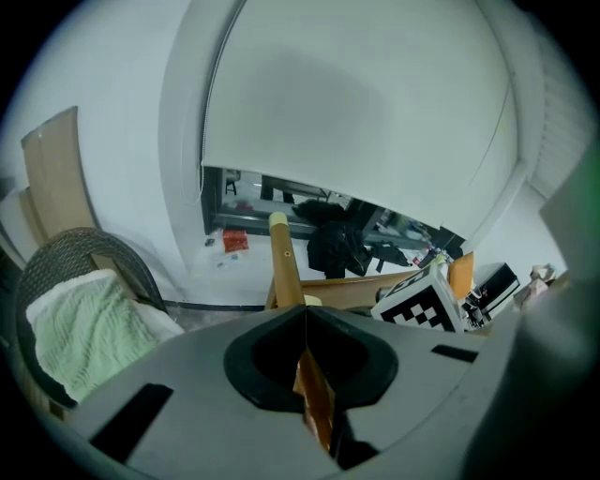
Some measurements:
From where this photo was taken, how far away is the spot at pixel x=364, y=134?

42.9 centimeters

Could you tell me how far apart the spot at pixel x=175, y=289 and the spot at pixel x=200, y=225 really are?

32.0 centimeters

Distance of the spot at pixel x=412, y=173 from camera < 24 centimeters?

No

